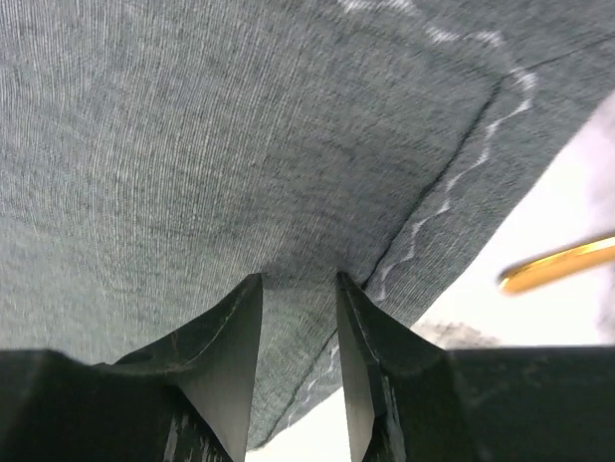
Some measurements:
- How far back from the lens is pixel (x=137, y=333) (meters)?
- Approximately 0.204 m
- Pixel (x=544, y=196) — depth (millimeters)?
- Approximately 115 mm
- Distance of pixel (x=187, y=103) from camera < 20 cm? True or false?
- True
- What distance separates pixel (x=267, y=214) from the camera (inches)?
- Approximately 6.0 in
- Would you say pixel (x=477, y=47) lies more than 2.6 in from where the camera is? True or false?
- True
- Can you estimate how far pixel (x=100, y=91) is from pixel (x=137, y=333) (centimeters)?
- Approximately 12.4 cm
